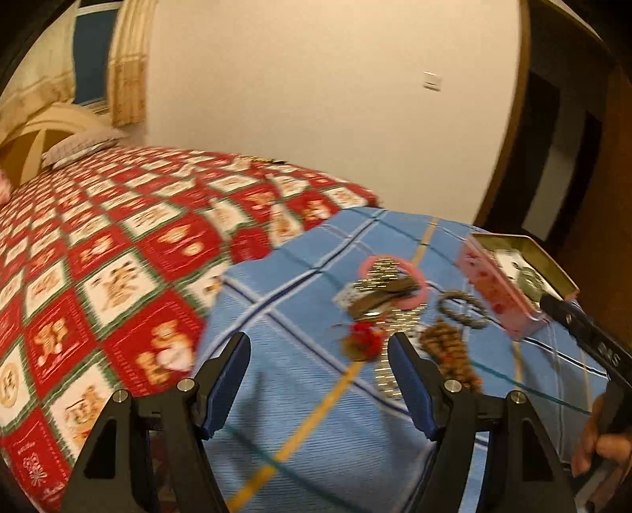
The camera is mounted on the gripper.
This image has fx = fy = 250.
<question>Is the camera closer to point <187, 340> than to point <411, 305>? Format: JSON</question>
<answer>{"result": true}</answer>
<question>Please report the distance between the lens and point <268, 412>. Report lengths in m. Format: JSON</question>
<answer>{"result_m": 0.119}</answer>
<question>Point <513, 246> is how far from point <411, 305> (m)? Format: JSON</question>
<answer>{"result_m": 0.303}</answer>
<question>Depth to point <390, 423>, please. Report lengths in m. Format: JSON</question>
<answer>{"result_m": 0.126}</answer>
